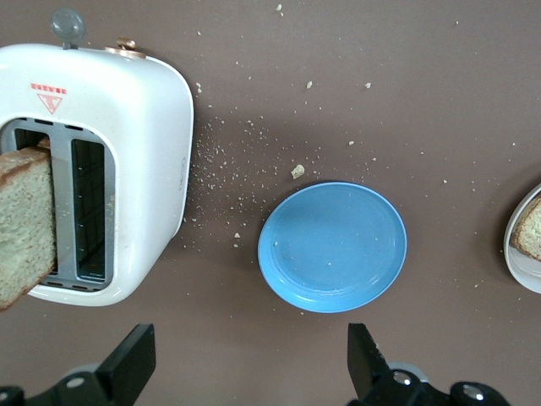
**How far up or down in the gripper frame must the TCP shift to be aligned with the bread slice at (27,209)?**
Up 5.3 cm

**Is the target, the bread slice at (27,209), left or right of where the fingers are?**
Left

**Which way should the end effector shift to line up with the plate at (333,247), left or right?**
Right

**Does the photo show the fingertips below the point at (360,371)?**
No

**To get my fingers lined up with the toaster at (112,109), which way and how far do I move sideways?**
Left 10.7 cm

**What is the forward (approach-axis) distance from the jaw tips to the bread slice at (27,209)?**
8.3 cm

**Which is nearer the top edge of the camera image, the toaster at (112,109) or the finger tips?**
The toaster at (112,109)

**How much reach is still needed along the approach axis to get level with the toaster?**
8.2 cm

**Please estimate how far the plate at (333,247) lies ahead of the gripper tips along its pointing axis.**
28.9 cm

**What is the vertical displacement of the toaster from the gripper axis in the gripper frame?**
Up 12.6 cm

